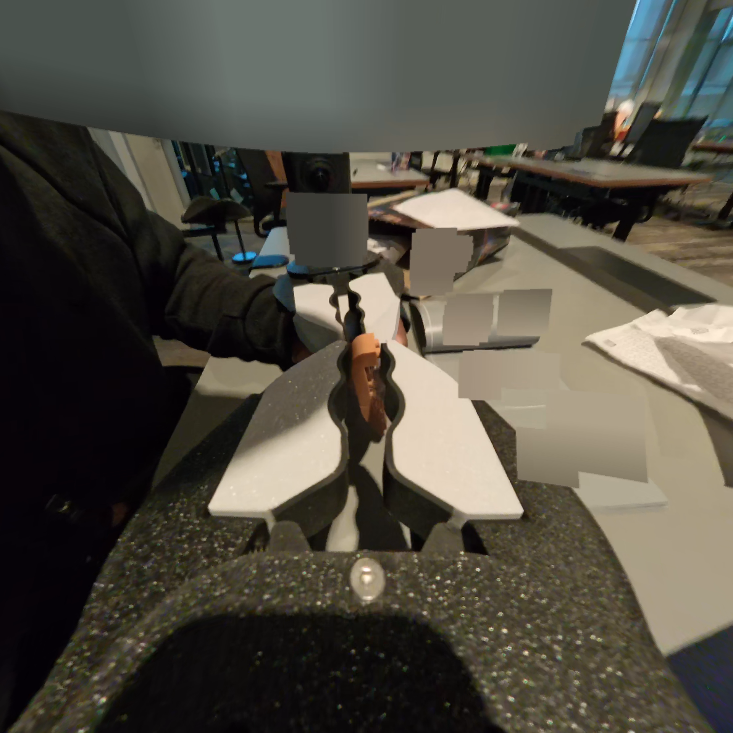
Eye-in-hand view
Tell me how far it is between pixel (399,607) and the grey cylinder at (430,329). Tell me briefly. -> Estimated: 0.300 metres.
For the log: distance between pixel (688,128) and the white sheet at (456,216)? Tell me briefly. -> Somewhere around 3.122 metres.
Compare the white sheet at (456,216) with pixel (420,609): which one is closer to the camera? Tell me briefly. -> Pixel (420,609), by the look of it.
Distance from camera: which is greater, pixel (688,128) or pixel (704,335)? Answer in a sentence. -> Pixel (688,128) is further.
Compare the depth of pixel (51,401) and the grey cylinder at (430,329). Which is farther? Answer in a sentence. -> That would be the grey cylinder at (430,329).
